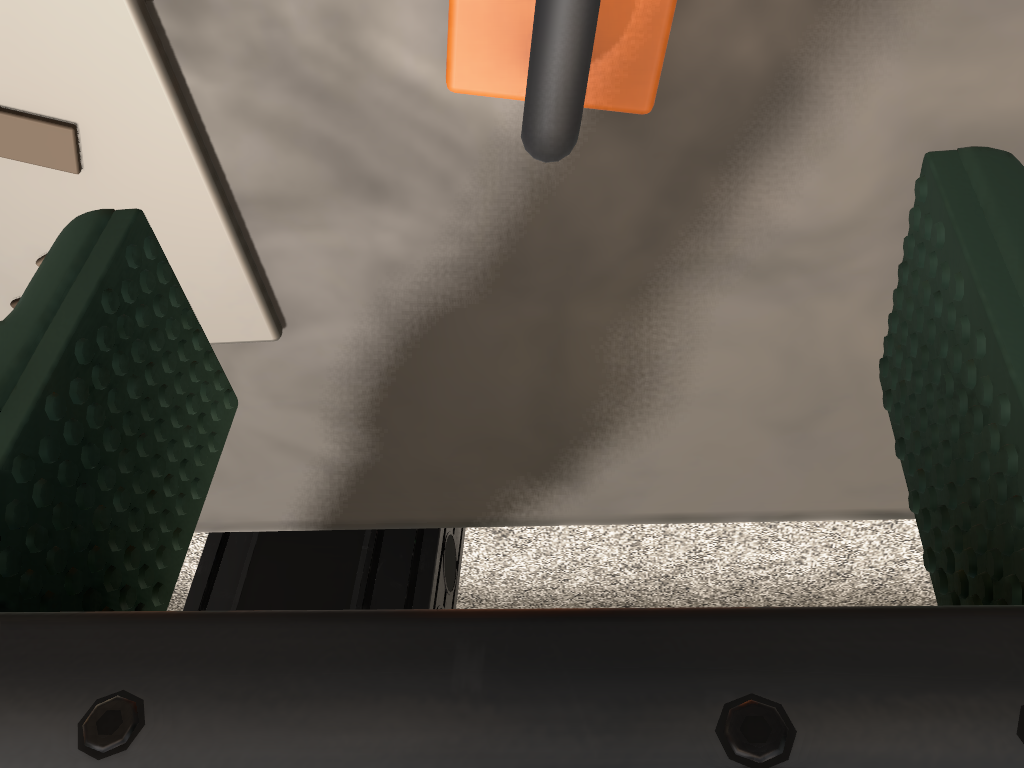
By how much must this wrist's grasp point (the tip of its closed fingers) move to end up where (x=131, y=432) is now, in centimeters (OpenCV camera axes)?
(-4.9, 1.8, -1.3)

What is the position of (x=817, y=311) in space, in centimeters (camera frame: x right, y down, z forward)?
(10.9, -2.6, 34.6)

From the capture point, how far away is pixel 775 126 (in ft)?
0.959

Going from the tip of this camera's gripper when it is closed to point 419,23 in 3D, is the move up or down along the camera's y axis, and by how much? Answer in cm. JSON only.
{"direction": "up", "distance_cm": 9.1}

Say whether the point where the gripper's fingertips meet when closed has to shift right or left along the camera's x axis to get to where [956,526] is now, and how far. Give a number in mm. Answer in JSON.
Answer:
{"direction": "right", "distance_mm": 45}

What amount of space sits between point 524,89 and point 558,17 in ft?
0.232

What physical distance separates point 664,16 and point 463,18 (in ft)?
0.175

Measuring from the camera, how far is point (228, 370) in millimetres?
391

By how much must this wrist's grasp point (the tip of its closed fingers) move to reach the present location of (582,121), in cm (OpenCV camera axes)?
(1.9, -6.8, 16.5)

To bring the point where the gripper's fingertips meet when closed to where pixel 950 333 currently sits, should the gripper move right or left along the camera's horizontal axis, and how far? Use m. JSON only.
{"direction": "right", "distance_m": 0.044}

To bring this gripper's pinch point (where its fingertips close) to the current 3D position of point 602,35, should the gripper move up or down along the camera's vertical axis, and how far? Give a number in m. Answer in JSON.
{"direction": "up", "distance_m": 0.082}

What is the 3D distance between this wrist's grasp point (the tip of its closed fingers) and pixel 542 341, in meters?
0.236

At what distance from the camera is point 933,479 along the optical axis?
109 millimetres

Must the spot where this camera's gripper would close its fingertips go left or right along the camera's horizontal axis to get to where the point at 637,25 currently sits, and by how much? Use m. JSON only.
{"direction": "right", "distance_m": 0.031}

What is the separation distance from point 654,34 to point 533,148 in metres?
0.057

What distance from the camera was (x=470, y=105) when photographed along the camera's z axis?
29.4cm

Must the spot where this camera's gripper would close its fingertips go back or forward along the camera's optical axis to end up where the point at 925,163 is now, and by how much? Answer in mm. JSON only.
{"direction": "back", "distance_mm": 21}

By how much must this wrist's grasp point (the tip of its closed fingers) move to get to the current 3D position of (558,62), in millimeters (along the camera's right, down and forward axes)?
(8, -58, 80)

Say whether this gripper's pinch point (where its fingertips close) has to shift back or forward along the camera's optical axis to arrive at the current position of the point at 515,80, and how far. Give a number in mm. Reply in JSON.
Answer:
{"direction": "forward", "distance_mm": 141}

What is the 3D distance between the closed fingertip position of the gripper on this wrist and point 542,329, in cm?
23.1
